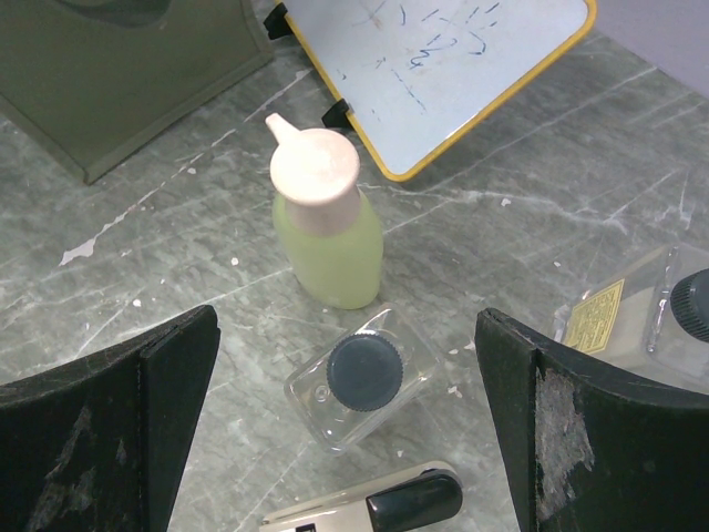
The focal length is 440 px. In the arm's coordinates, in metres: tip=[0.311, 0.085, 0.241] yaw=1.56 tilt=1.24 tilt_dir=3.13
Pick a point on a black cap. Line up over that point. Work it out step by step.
Black cap: at (366, 368)
Spot straight below the gripper: (357, 341)
Error right in the picture ~ 0.003 m
Error up in the picture ~ -0.012 m
Picture right, in the arm's axes = (cos(yaw), sin(yaw)) = (cos(1.56), sin(1.56)) = (0.011, 1.000)
Picture up, in the arm's axes = (-sin(yaw), cos(yaw)) = (-1.000, 0.011)
Move = error right * picture right + error up * picture up = 0.003 * (0.011, 1.000) + (-0.012) * (-1.000, 0.011) = (0.012, 0.003) m
Goal = tip + move = (0.311, 0.085) + (0.012, 0.003) = (0.323, 0.088) m
Distance to move = sqrt(0.012**2 + 0.003**2) = 0.012 m
Lined up to begin with (within 0.02 m)? 0.012 < 0.02, so yes
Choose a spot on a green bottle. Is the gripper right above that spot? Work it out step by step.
Green bottle: at (328, 227)
Spot straight below the gripper: (357, 341)
Error right in the picture ~ -0.019 m
Error up in the picture ~ 0.071 m
Picture right, in the arm's axes = (cos(yaw), sin(yaw)) = (cos(1.56), sin(1.56)) = (0.011, 1.000)
Picture up, in the arm's axes = (-sin(yaw), cos(yaw)) = (-1.000, 0.011)
Move = error right * picture right + error up * picture up = -0.019 * (0.011, 1.000) + 0.071 * (-1.000, 0.011) = (-0.071, -0.018) m
Goal = tip + move = (0.311, 0.085) + (-0.071, -0.018) = (0.240, 0.067) m
Distance to move = sqrt((-0.071)**2 + (-0.018)**2) = 0.073 m
Lined up (within 0.02 m)? 0.073 >= 0.02, so no
